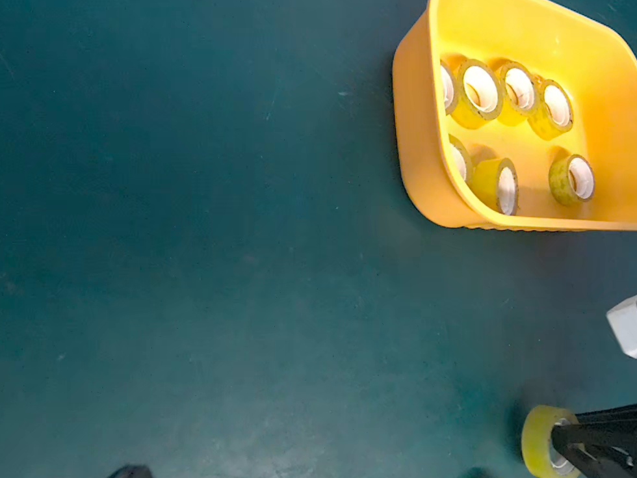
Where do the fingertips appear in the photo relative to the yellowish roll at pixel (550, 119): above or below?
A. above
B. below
B.
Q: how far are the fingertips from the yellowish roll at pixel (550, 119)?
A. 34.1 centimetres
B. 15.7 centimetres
A.
